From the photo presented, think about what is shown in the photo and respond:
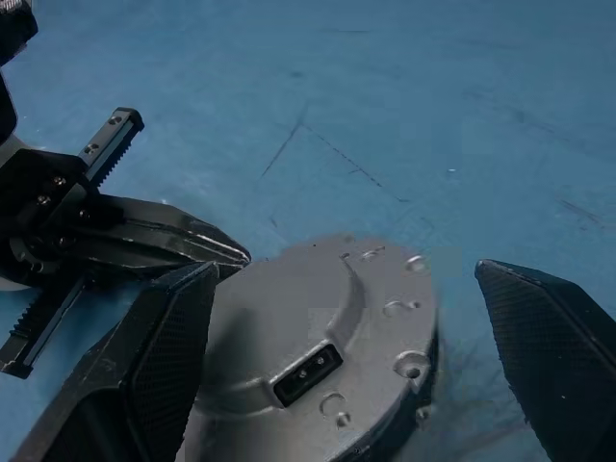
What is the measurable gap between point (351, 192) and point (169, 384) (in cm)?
16.0

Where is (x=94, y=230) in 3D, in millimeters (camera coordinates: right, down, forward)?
(-93, -1, 168)

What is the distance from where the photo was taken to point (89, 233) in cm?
16.7

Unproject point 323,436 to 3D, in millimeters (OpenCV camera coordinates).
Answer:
(4, 41, 75)

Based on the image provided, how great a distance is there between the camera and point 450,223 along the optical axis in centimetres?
18.5

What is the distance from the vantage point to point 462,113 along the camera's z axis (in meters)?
0.238

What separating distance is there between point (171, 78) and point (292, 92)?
13.6 cm

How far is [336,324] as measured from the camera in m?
0.095

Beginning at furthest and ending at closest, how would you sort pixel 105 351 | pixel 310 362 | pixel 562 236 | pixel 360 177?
1. pixel 360 177
2. pixel 562 236
3. pixel 310 362
4. pixel 105 351

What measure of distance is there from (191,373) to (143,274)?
0.281 feet

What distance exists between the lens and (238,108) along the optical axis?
29.9 cm

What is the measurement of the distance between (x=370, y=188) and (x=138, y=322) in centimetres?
16.5

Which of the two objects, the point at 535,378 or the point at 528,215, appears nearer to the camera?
the point at 535,378

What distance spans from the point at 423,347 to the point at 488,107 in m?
0.205

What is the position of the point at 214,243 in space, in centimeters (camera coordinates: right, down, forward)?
(-3.8, 0.5, 15.9)

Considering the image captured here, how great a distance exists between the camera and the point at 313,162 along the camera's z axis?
0.786ft

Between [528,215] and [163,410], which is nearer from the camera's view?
[163,410]

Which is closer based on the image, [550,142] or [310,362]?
[310,362]

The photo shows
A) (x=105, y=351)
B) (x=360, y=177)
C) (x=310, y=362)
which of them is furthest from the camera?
(x=360, y=177)

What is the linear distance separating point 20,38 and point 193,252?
0.322 feet

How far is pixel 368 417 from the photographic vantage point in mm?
78

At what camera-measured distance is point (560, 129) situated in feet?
0.692

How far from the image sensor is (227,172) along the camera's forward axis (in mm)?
253
